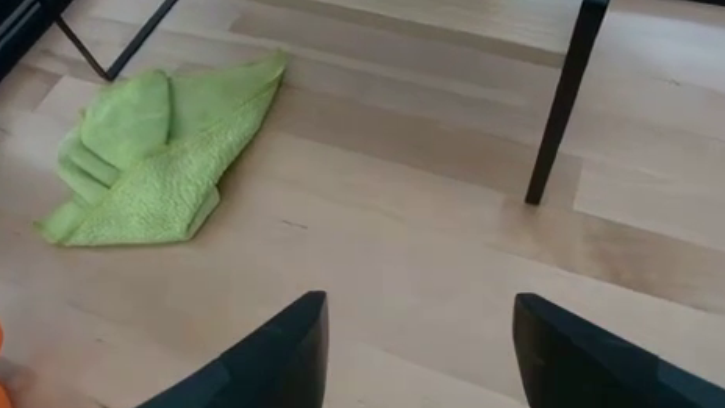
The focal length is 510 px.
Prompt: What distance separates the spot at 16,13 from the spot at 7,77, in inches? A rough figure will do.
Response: Looks like 3 in.

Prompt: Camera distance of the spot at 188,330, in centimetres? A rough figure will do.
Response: Estimated at 36 cm.

